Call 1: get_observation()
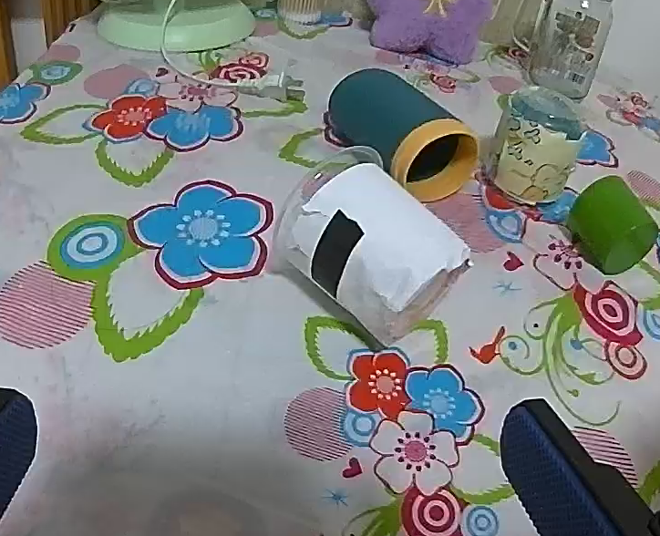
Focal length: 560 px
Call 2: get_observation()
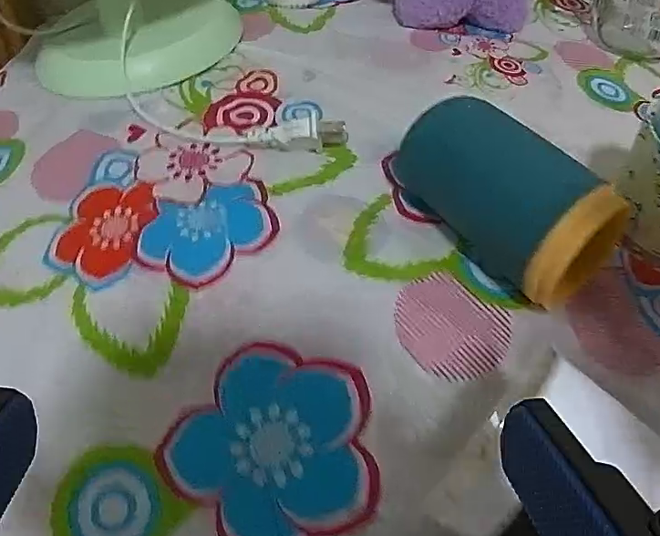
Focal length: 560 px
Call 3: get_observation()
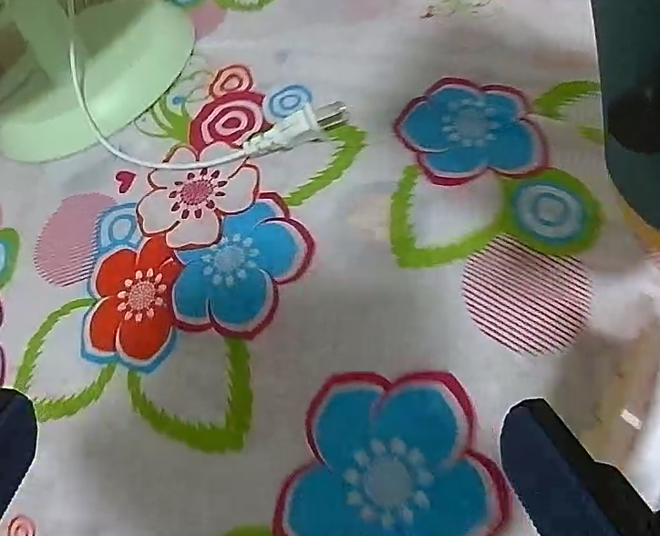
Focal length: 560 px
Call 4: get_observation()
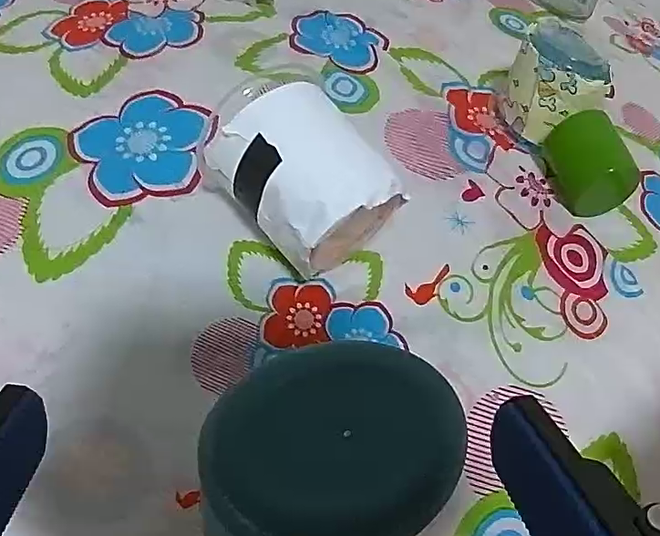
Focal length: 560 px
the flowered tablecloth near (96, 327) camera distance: 23.8 cm
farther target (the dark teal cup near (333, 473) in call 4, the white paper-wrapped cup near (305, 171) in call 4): the white paper-wrapped cup
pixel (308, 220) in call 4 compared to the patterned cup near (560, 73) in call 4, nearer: pixel (308, 220) in call 4
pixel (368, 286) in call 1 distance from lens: 25.2 cm
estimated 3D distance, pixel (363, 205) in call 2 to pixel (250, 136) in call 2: 8.1 cm
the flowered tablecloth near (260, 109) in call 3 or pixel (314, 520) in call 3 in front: pixel (314, 520) in call 3
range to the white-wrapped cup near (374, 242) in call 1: 25.2 cm
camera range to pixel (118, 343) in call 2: 24.0 cm
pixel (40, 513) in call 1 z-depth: 19.0 cm
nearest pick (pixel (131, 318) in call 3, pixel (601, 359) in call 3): pixel (601, 359) in call 3
